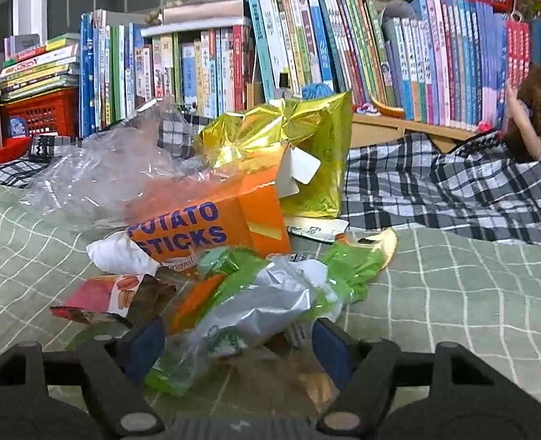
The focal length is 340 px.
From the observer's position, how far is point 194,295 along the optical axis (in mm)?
181

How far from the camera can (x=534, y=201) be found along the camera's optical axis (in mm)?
378

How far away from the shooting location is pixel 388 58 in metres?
0.532

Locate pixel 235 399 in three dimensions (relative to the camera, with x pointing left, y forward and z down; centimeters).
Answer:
(1.6, 16.0, 9.1)

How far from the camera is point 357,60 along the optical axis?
55.3cm

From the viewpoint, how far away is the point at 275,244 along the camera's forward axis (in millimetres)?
229

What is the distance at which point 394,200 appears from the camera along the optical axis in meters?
0.395

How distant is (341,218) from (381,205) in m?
0.069

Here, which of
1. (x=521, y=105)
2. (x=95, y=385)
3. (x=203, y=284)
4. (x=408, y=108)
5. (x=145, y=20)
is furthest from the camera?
(x=145, y=20)

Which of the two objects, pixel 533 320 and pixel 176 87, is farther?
pixel 176 87

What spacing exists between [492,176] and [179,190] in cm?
45.2

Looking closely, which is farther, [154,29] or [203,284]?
[154,29]

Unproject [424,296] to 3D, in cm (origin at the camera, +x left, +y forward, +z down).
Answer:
(-11.6, 23.8, 5.5)

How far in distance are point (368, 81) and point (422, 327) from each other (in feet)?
1.561

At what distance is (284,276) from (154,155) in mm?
121

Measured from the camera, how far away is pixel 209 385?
167mm

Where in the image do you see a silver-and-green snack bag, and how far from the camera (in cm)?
(259, 309), 15.2 cm

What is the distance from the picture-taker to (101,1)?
796 mm
